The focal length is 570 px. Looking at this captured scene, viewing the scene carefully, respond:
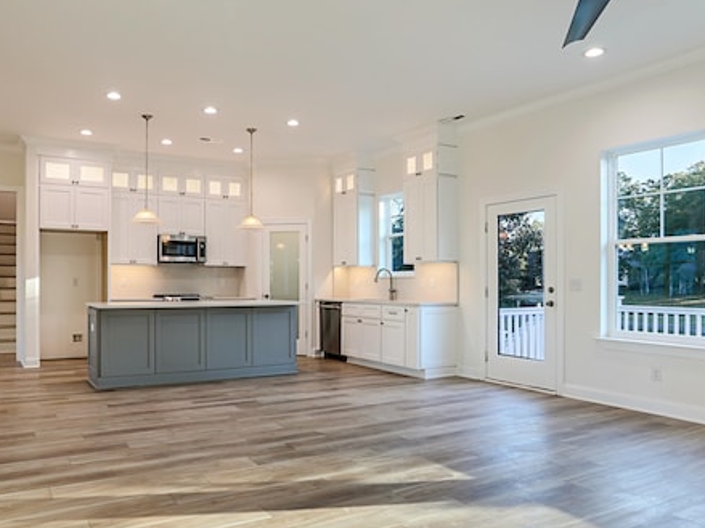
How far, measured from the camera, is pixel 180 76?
5.10m

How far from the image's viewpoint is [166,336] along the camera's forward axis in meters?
6.25

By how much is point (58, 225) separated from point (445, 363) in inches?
213

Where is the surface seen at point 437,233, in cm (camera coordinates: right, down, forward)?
(102, -38, 714)

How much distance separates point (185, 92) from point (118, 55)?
3.41ft

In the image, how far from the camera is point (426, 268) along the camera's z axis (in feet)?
25.5

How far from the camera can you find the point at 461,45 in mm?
4684

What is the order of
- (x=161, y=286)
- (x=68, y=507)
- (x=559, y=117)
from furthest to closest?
(x=161, y=286) → (x=559, y=117) → (x=68, y=507)

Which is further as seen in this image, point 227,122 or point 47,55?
point 227,122

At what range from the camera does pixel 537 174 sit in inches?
250

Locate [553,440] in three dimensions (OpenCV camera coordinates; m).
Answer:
(1.44, 1.28, 4.39)

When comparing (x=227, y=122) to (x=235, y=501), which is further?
(x=227, y=122)

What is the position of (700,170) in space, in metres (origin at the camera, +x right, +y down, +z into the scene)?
(2.94, -0.80, 5.20)

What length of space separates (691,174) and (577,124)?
116 centimetres

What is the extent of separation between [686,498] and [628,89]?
3.72 metres

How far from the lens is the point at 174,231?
27.7ft

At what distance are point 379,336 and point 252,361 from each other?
1744 millimetres

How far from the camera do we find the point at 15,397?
5.35 metres

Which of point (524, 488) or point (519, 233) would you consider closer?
point (524, 488)

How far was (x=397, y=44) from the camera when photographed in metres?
4.59

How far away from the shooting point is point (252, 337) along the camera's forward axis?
22.5 ft

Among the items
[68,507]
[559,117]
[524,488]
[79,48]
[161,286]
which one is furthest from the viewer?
[161,286]

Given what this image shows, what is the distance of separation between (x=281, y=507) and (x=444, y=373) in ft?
14.7
